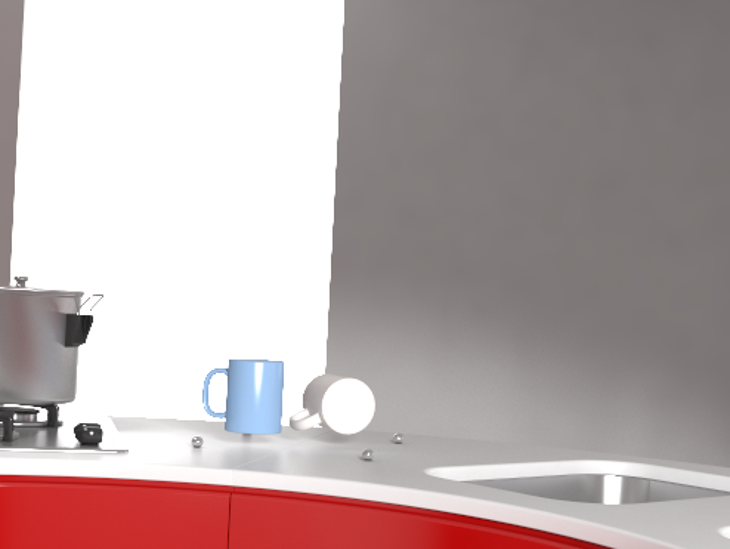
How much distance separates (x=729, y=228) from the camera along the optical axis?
5046mm

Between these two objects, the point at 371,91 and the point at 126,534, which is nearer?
the point at 126,534

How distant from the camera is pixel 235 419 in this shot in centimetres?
180

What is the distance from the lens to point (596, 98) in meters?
5.16

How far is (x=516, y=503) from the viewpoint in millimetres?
1399

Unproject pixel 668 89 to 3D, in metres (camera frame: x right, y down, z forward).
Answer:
(1.17, -0.71, 5.10)

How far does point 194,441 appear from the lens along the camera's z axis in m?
1.76

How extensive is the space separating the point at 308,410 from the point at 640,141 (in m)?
3.49

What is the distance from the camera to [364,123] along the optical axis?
210 inches

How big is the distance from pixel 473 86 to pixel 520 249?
676mm

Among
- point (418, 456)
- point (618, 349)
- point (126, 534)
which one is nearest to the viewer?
point (126, 534)

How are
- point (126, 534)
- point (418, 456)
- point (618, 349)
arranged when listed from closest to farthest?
point (126, 534)
point (418, 456)
point (618, 349)

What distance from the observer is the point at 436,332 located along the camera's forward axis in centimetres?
524

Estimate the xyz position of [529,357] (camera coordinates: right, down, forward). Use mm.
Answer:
(649, 327, 5168)

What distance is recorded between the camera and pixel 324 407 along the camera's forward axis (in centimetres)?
183

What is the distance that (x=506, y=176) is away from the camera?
17.1 feet

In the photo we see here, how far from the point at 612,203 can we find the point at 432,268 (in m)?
0.75

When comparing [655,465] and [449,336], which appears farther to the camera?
[449,336]

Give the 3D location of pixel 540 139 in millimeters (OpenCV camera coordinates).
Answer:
(690, -529, 5194)

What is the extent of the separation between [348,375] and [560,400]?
0.86 meters

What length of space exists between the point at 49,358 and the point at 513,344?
3472 mm

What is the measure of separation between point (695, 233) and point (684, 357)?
479 mm

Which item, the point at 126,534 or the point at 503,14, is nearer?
the point at 126,534
